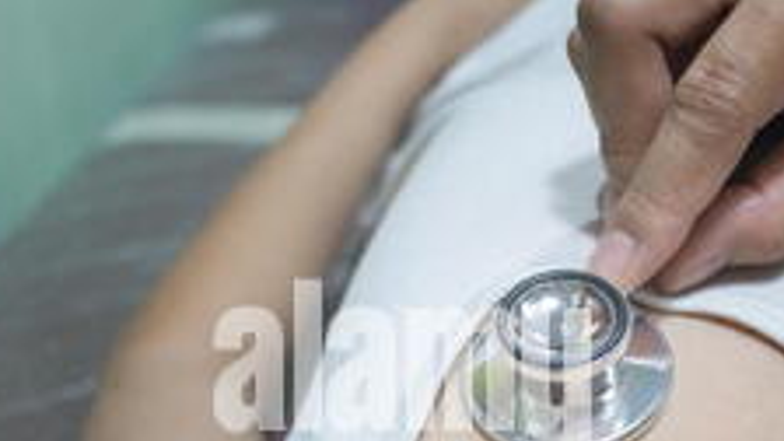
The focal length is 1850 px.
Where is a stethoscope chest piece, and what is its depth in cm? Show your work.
Location: (565, 369)
Opposite edges: (463, 383), (670, 358)
Size in pixels = sqrt((670 - 463)^2 + (383 - 358)^2) = 209 px
True size: about 4.5 cm
Depth = focal length * true size / size in pixels = 1850 * 4.5 / 209 = 39.8 cm
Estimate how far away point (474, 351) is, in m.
0.41
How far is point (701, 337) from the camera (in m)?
0.41
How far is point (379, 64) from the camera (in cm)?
56.2
